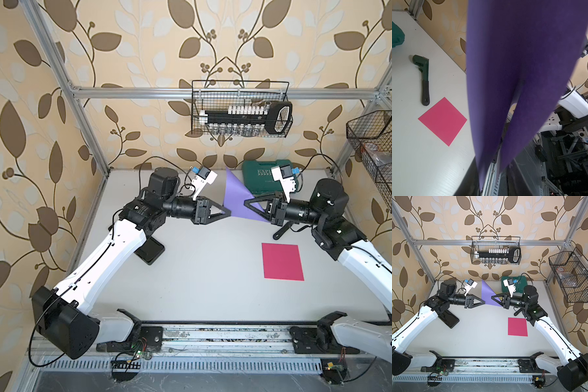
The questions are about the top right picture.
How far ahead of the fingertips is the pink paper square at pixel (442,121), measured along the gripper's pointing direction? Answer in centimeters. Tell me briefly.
Looks like 29.1 cm.

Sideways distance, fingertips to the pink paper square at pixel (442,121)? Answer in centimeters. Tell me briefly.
Approximately 20.6 cm to the left.

